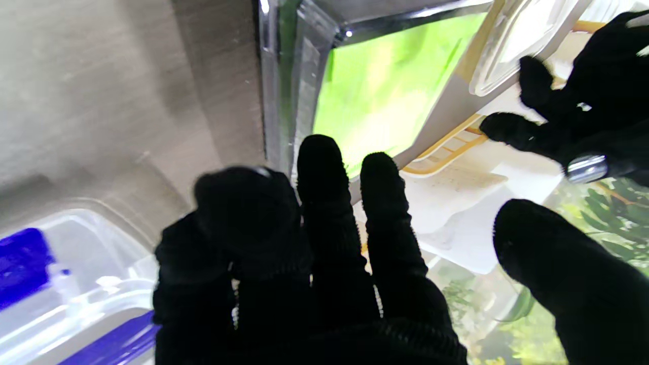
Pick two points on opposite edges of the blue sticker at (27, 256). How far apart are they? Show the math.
Real size ≈ 2.8 cm
Edge pixels: (27, 228), (27, 296)
Size in pixels = 296 - 228 = 68 px
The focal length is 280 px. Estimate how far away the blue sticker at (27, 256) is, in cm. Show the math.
Distance = focal length × real size / size in pixels = 280 × 2.8 / 68 = 11.5 cm
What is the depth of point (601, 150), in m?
0.134
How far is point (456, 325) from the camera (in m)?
0.319
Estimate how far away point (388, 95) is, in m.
0.169
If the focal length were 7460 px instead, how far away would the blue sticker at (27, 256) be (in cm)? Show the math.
Distance = focal length × real size / size in pixels = 7460 × 2.8 / 68 = 307.2 cm
